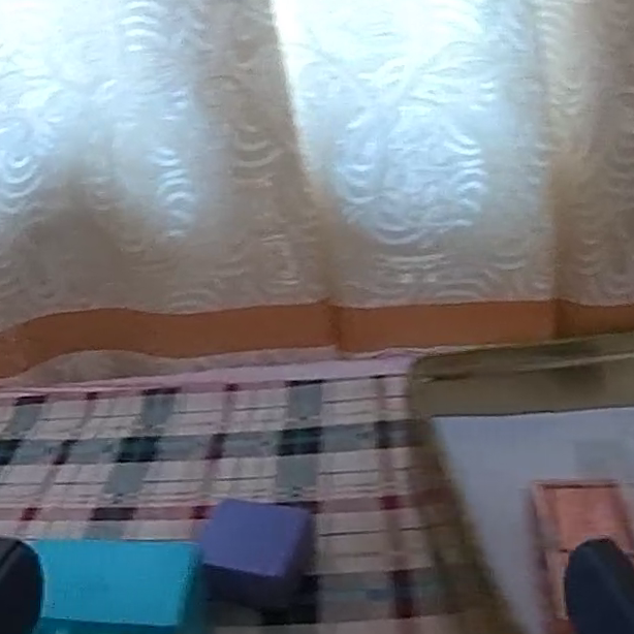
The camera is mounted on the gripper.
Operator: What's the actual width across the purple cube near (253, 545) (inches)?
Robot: 1.6 in, roughly.
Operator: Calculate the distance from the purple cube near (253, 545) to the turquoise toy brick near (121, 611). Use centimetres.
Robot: Approximately 5.7 cm.
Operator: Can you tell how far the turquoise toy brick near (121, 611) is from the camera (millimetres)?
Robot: Looks like 179 mm.
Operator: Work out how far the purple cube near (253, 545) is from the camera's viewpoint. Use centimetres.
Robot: It's roughly 22.0 cm from the lens.
